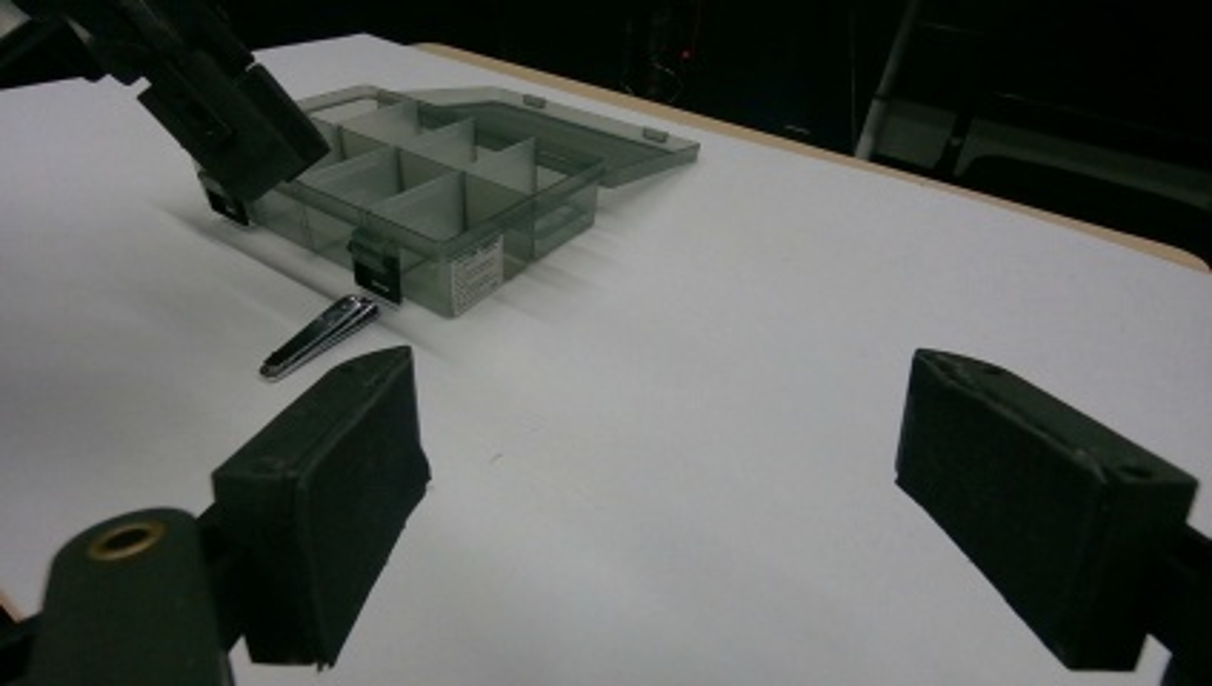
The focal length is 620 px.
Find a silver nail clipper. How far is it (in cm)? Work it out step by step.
Pixel: (350, 312)
Edge pixels: (261, 373), (371, 300)
Span in pixels = sqrt((371 - 261)^2 + (373 - 300)^2) = 132 px
Actual span ≈ 5.5 cm
Depth = focal length * actual span / span in pixels = 620 * 5.5 / 132 = 25.8 cm
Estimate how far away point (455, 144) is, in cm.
37.6
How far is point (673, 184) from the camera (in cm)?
42.7
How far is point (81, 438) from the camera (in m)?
0.217
